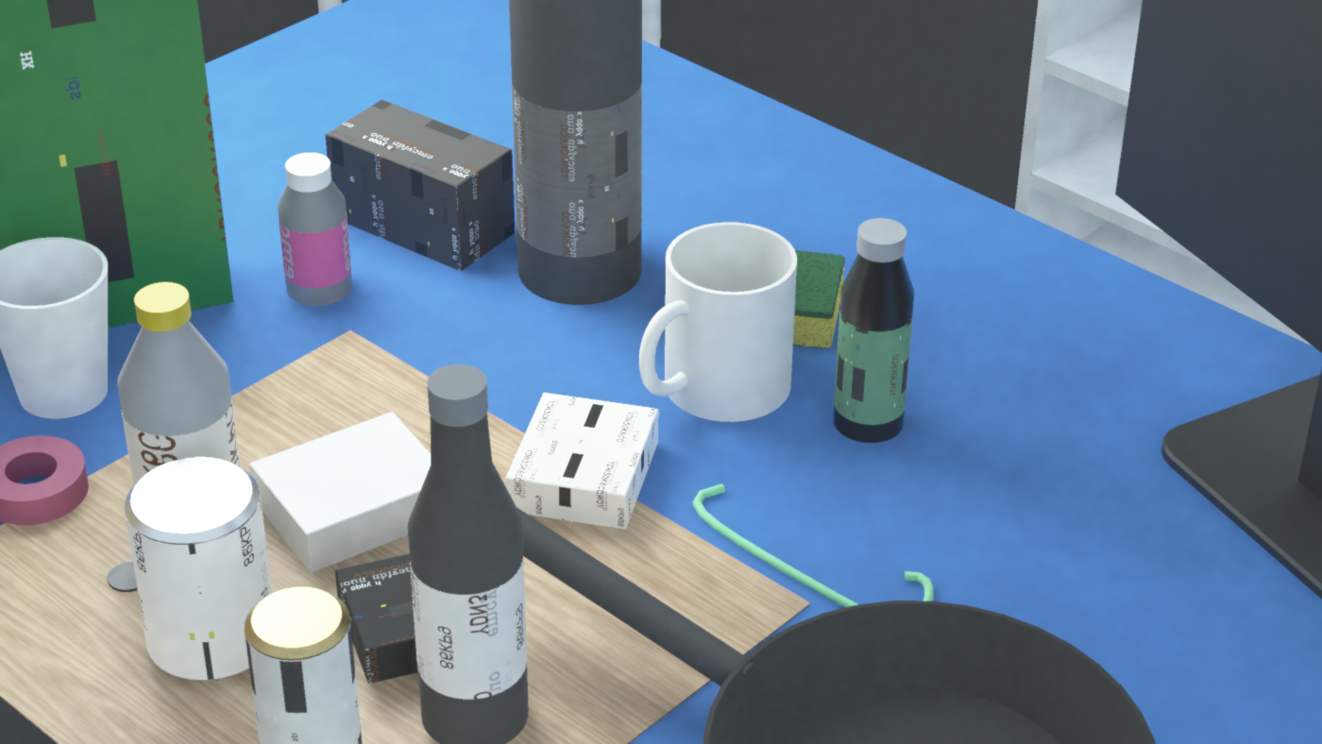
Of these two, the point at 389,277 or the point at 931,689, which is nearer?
the point at 931,689

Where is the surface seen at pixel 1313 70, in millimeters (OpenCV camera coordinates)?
(387, -179, 1413)

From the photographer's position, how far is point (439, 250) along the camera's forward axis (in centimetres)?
169.6

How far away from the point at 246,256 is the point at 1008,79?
68.43 inches

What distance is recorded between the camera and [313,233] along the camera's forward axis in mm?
1624

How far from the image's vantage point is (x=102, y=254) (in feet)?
5.042

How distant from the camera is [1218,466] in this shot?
150.5cm

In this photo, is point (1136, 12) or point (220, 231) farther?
point (1136, 12)

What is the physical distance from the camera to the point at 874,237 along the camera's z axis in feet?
4.803

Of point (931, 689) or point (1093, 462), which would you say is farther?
point (1093, 462)

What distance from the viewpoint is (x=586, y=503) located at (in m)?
1.458

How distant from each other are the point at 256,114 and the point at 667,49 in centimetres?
148.4

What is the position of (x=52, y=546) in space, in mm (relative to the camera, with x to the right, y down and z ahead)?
(-370, 106, 1448)

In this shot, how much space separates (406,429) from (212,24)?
78.15 inches

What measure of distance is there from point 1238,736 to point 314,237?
69.8cm

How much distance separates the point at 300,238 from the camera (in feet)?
5.338

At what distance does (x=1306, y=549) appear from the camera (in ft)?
4.725
